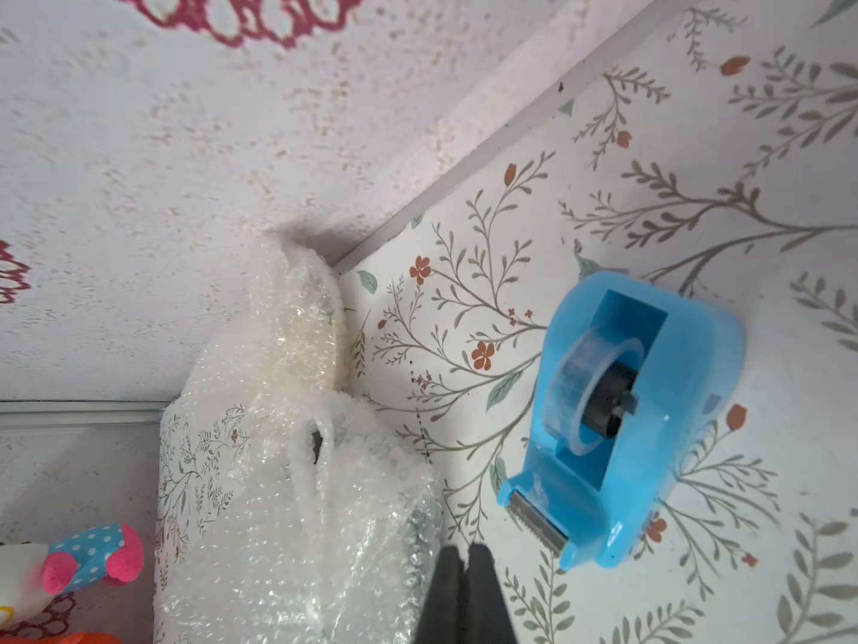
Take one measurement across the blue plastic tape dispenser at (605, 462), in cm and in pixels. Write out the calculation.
Actual size ~ 9.3 cm
Opposite edges: (571, 568), (663, 290)
Size in pixels = sqrt((663 - 571)**2 + (568 - 290)**2) = 293 px
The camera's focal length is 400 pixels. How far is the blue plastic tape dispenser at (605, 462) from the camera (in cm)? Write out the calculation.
Depth = focal length * actual size / size in pixels = 400 * 9.3 / 293 = 12.7 cm
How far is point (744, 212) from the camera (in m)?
0.15
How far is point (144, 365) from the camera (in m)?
0.53
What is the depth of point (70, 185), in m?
0.25
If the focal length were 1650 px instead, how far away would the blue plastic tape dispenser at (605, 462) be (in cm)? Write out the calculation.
Depth = focal length * actual size / size in pixels = 1650 * 9.3 / 293 = 52.4 cm
